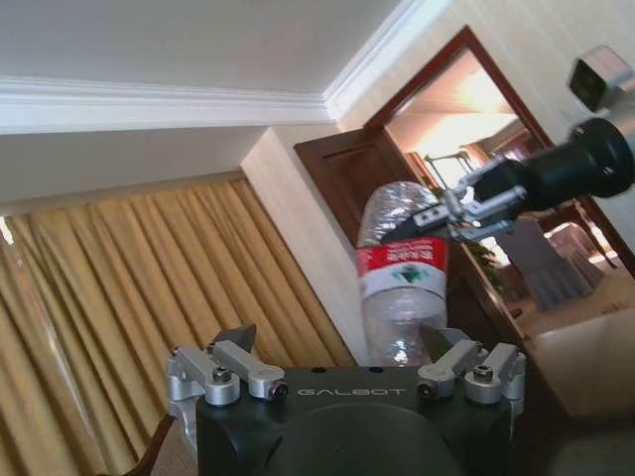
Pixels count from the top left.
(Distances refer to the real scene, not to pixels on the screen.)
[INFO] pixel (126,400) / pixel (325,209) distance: 5.0 ft
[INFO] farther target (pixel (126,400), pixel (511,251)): pixel (511,251)
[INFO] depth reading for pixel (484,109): 8.7 ft
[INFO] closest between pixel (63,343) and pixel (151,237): pixel (63,343)
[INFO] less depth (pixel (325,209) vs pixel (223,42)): pixel (223,42)
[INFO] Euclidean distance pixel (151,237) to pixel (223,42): 4.3 ft
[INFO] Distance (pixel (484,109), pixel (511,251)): 3.2 ft
